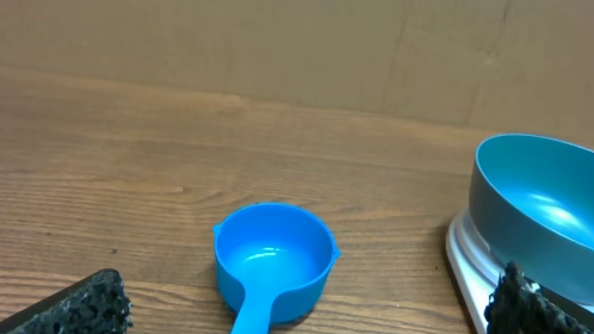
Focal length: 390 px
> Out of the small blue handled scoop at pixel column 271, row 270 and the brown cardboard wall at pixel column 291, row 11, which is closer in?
the small blue handled scoop
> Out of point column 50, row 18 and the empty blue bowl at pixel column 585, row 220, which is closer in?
the empty blue bowl at pixel column 585, row 220
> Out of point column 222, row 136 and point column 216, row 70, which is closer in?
point column 222, row 136
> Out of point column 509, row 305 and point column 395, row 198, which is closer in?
point column 509, row 305
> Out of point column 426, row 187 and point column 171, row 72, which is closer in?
point column 426, row 187
